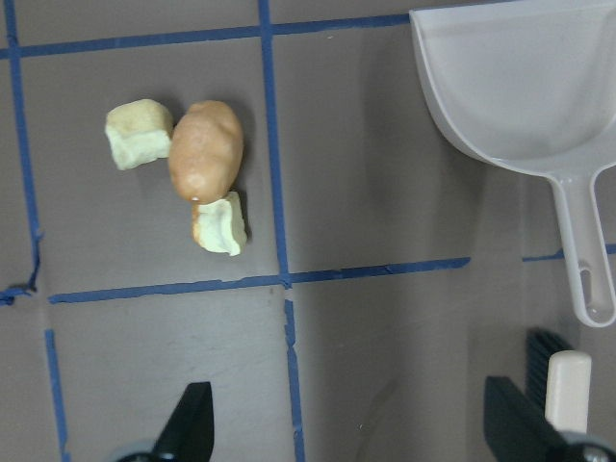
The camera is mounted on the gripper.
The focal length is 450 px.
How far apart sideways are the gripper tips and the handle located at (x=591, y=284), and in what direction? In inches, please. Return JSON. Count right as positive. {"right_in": 8.5}
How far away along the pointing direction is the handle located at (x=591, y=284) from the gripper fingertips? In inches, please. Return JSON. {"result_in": 8.2}
